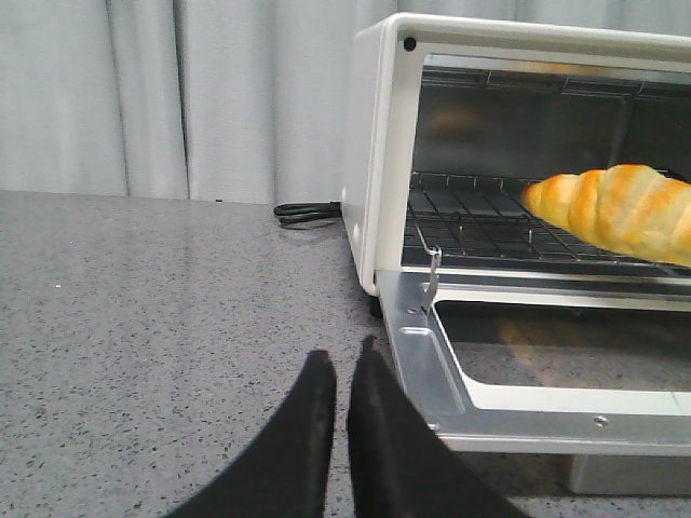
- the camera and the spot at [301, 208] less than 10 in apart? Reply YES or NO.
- NO
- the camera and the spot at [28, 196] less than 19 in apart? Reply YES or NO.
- NO
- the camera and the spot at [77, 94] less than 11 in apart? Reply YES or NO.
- NO
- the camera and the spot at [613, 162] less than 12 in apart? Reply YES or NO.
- NO
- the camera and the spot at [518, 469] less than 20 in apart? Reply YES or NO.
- YES
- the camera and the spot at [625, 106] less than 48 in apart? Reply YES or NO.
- YES
